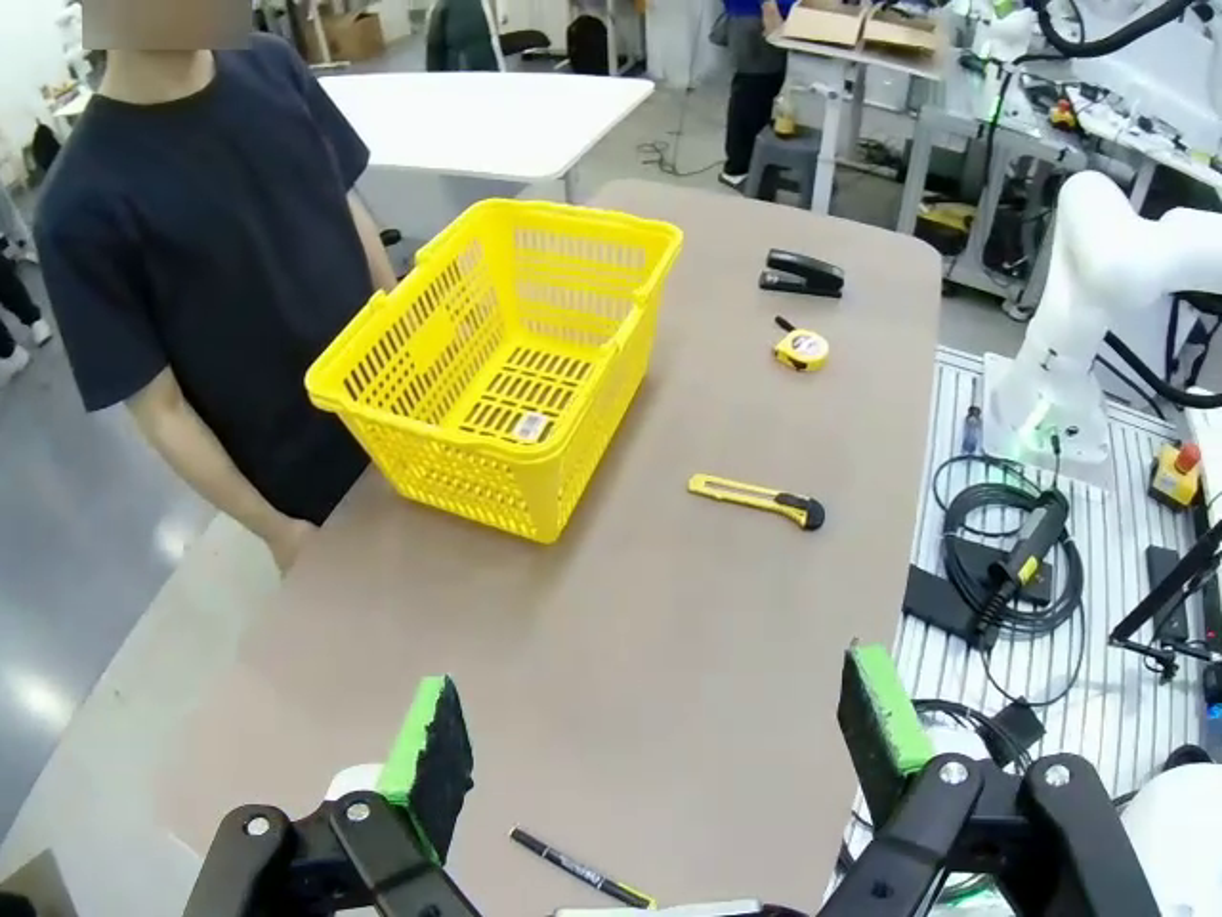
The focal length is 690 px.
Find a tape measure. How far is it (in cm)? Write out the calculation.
Location: (799, 348)
Edges: (781, 340), (826, 361)
Apparent size = √((826 − 781)² + (361 − 340)²) = 50 px
Physical size ≈ 6.3 cm
Distance from the camera = focal length × physical size ÷ apparent size = 690 × 6.3 ÷ 50 = 86.9 cm
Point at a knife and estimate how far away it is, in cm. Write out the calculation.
Location: (757, 503)
Edges: (692, 476), (823, 518)
Apparent size = √((823 − 692)² + (518 − 476)²) = 138 px
Physical size ≈ 14.4 cm
Distance from the camera = focal length × physical size ÷ apparent size = 690 × 14.4 ÷ 138 = 72.0 cm
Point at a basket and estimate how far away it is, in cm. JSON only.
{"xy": [503, 363], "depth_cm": 85.1}
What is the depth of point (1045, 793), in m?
0.080
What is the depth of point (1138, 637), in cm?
70.4
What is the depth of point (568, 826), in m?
0.510
